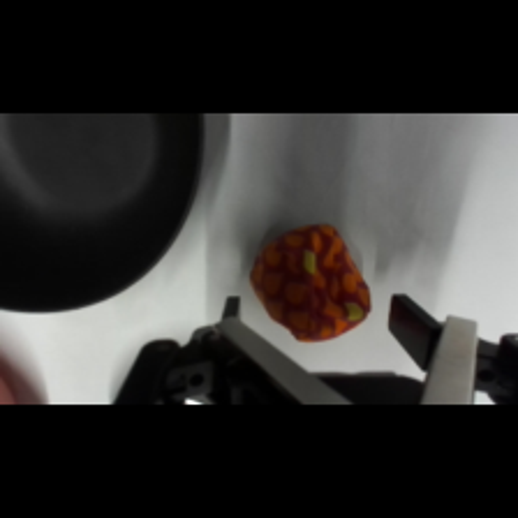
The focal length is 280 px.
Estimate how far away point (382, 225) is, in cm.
17.3
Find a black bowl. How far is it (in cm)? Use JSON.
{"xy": [82, 209], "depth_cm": 17.3}
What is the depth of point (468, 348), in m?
0.09
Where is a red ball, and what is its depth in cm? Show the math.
Pixel: (311, 280)
Endpoints: (282, 235), (336, 337)
Span in pixels = sqrt((336 - 282)^2 + (337 - 235)^2) = 115 px
Real span: about 6.2 cm
Distance from the camera = focal length * real span / span in pixels = 280 * 6.2 / 115 = 15.1 cm
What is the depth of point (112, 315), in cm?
19.7
